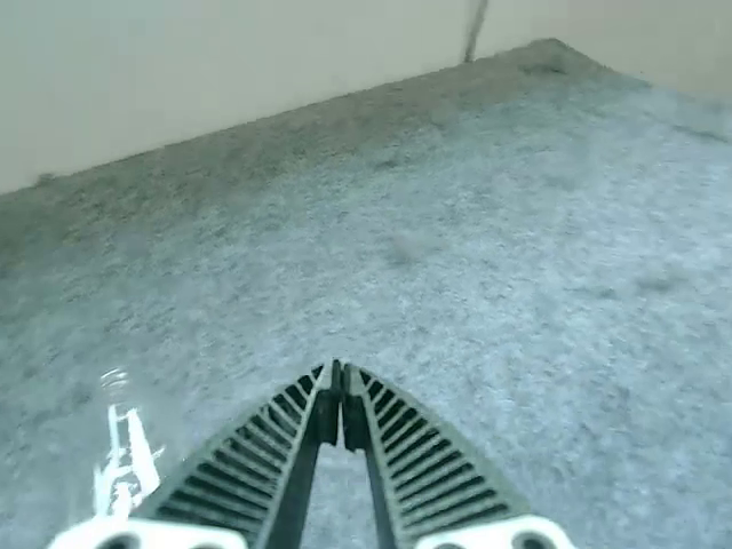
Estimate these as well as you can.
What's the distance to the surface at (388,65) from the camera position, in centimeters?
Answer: Around 46.7 cm.
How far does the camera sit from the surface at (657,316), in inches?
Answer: The surface at (657,316) sits about 9.5 in away.
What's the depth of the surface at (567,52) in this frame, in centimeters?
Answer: Its depth is about 49.2 cm.
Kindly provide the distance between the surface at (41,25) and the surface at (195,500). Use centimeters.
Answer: Approximately 37.0 cm.
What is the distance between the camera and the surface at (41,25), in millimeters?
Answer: Looks like 331 mm.
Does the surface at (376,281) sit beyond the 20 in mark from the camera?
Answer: nope
